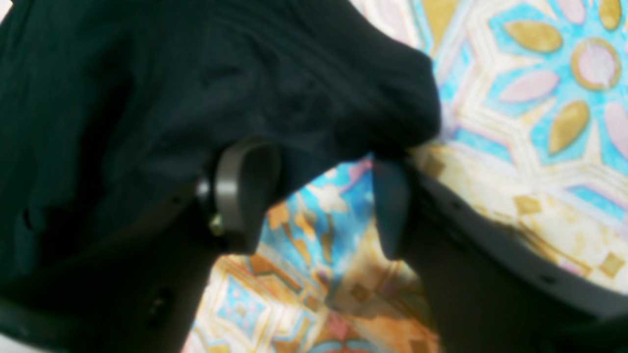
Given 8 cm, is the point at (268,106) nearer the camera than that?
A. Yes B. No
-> B.
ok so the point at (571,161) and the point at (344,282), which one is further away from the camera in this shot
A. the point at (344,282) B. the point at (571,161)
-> A.
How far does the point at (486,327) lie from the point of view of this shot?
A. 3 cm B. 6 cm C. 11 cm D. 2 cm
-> B.
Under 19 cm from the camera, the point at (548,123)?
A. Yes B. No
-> A.
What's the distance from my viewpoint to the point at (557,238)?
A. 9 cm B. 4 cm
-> A.
